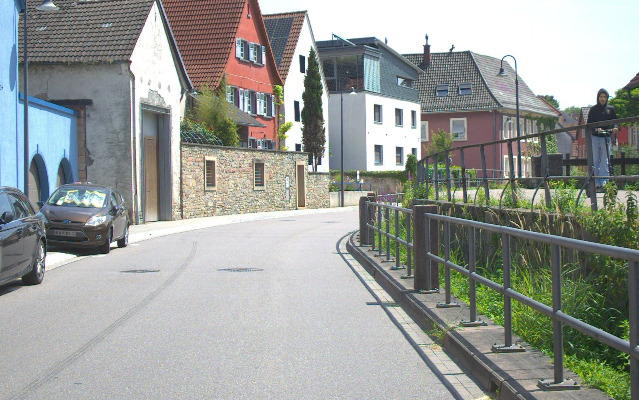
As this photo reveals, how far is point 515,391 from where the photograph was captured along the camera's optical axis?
788 centimetres

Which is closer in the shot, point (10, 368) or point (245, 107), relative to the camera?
point (10, 368)

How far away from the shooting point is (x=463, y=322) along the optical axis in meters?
11.5

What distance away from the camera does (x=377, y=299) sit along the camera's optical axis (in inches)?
606

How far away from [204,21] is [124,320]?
1826 inches

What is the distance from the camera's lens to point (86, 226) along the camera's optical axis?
2415cm

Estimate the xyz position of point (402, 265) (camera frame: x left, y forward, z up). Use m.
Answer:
(-1.46, 19.54, -1.18)

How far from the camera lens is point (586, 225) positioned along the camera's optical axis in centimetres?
1199

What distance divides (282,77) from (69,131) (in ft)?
86.5

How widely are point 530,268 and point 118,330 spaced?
456cm

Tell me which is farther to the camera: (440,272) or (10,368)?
(440,272)

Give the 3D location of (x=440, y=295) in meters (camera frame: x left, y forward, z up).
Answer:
(-1.55, 14.33, -1.24)

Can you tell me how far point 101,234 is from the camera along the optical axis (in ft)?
79.6

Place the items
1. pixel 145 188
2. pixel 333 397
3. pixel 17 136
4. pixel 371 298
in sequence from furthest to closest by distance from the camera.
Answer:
pixel 145 188 > pixel 17 136 > pixel 371 298 > pixel 333 397

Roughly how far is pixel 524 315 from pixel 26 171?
22960mm

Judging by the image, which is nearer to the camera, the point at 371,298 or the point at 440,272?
the point at 440,272

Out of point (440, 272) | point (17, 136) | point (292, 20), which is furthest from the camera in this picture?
point (292, 20)

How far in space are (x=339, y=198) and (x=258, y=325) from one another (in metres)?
49.4

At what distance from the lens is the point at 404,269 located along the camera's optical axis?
18.4 metres

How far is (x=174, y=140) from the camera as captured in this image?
43.0 m

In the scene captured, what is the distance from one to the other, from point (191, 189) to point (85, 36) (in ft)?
24.9

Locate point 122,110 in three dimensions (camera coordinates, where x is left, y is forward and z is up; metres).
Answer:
(6.59, 38.60, 2.86)

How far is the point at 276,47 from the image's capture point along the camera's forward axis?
60621 mm
